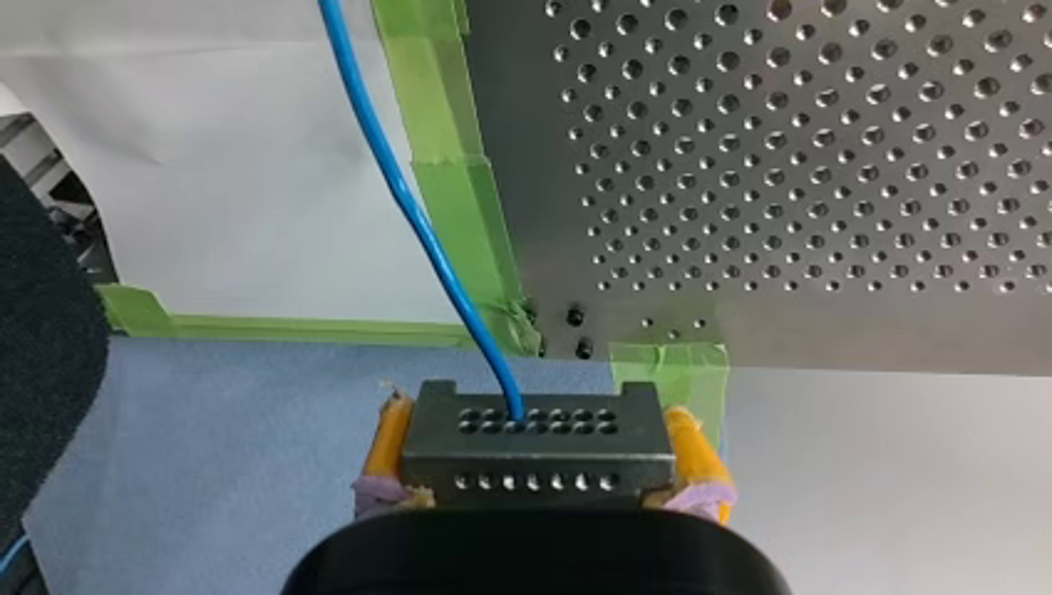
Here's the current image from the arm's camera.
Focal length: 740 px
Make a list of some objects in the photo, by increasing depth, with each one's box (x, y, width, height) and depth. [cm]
green tape: [375, 0, 166, 355]; 34.3 cm
perforated metal plate: [466, 0, 586, 374]; 35.2 cm
white paper sheet: [0, 0, 457, 322]; 43.5 cm
green tape: [610, 342, 119, 104]; 46.4 cm
green tape: [97, 285, 377, 62]; 56.3 cm

